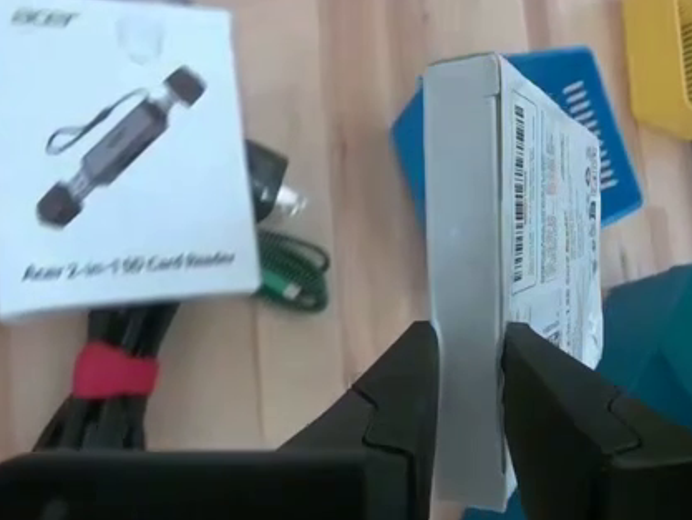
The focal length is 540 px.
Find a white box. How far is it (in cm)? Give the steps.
Location: (118, 173)
Opposite edges: (110, 0), (128, 302)
Size in pixels = √((128 − 110)² + (302 − 0)²) = 303 px
Actual size ≈ 11.5 cm
Depth = focal length × actual size ÷ size in pixels = 540 × 11.5 ÷ 303 = 20.5 cm
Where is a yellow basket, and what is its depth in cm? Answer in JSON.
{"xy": [667, 68], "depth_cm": 43.6}
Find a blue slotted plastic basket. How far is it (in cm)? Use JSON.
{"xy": [560, 70], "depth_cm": 35.9}
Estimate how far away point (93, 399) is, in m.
0.20
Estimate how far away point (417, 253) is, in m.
0.32
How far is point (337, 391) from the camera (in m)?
0.28
